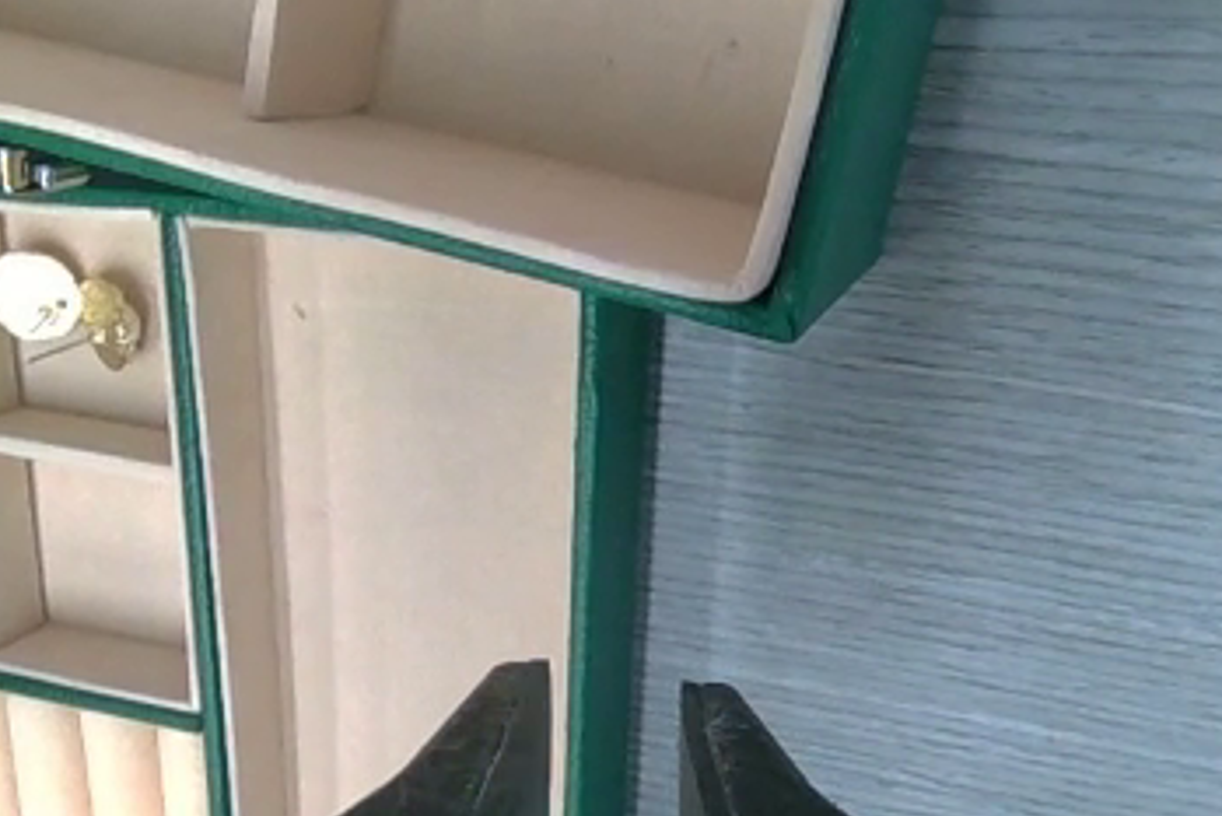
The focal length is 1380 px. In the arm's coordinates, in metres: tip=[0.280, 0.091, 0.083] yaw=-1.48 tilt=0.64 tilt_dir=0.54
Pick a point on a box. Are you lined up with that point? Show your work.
Box: at (148, 611)
Spot straight below the gripper: (753, 536)
Offset right in the picture ≈ -0.109 m
Offset up in the picture ≈ -0.023 m
Picture right, in the arm's axes = (cos(yaw), sin(yaw)) = (cos(-1.48), sin(-1.48)) = (0.091, -0.996)
Picture up, in the arm's axes = (-sin(yaw), cos(yaw)) = (0.996, 0.091)
Move = offset right * picture right + offset up * picture up = -0.109 * (0.091, -0.996) + (-0.023) * (0.996, 0.091) = (-0.033, 0.106) m
New position = tip + move = (0.280, 0.091) + (-0.033, 0.106) = (0.247, 0.197) m
Distance to move = sqrt((-0.033)^2 + 0.106^2) = 0.111 m
Lined up (within 0.02 m)? 0.111 >= 0.02, so no
